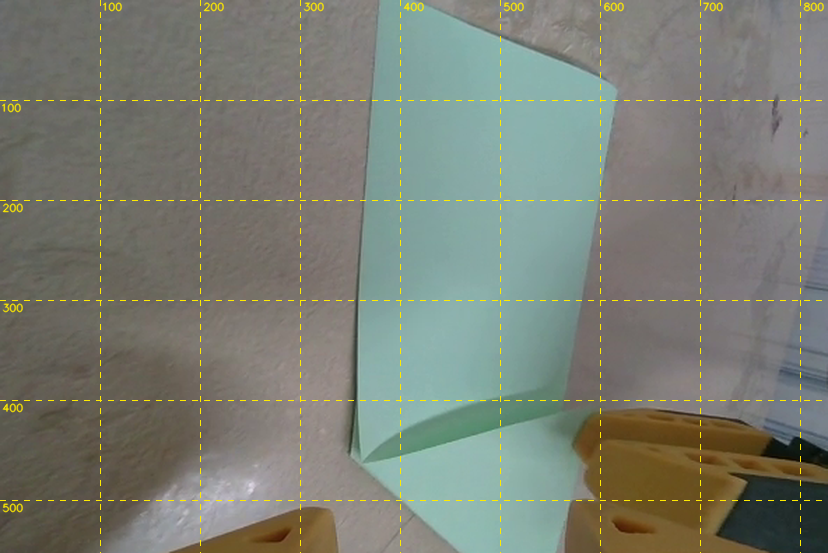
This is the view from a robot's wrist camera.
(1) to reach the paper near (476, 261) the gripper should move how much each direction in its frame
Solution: 0.008 m right, 0.024 m up, 0.069 m forward.
